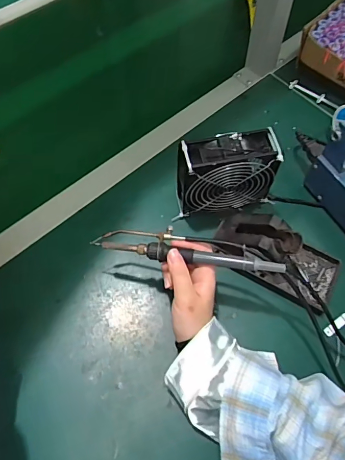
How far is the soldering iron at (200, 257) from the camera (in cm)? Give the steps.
Edges: (90, 243), (282, 263)
Real size across the view ≈ 21.5 cm
Size in pixels = sqrt((282 - 90)^2 + (263 - 243)^2) = 193 px
Focal length ≈ 390 px
Distance from the camera = focal length * real size / size in pixels = 390 * 21.5 / 193 = 43.4 cm
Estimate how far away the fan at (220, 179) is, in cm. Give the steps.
Edges: (176, 177), (283, 160)
Real size across the view ≈ 14.1 cm
Size in pixels = sqrt((283 - 176)^2 + (177 - 160)^2) = 108 px
Distance from the camera = focal length * real size / size in pixels = 390 * 14.1 / 108 = 50.9 cm
